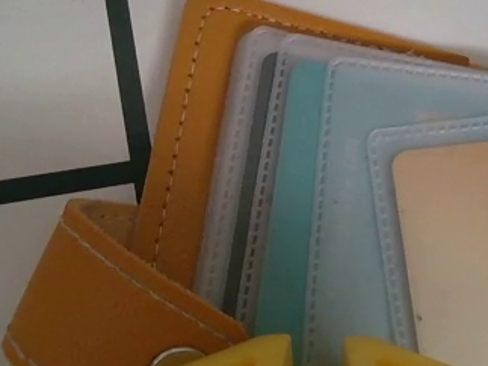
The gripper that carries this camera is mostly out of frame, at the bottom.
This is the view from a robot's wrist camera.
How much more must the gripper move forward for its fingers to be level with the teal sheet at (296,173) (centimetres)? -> 1.8 centimetres.
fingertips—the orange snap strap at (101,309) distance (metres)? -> 0.034 metres.
